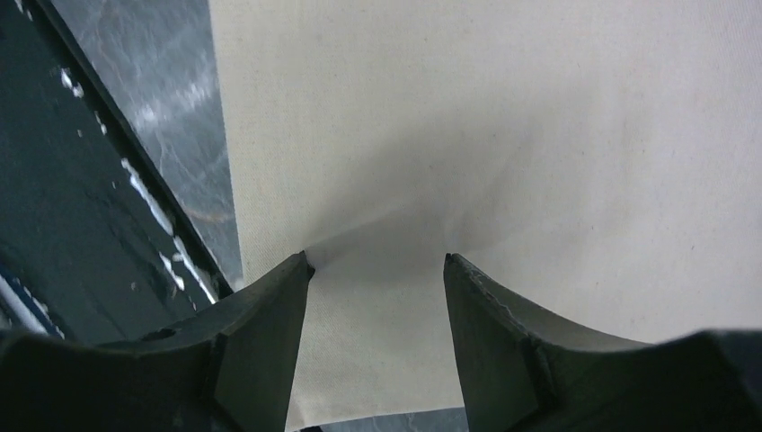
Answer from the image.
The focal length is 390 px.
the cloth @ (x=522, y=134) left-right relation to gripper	Right.
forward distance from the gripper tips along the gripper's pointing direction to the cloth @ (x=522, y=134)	34 millimeters.
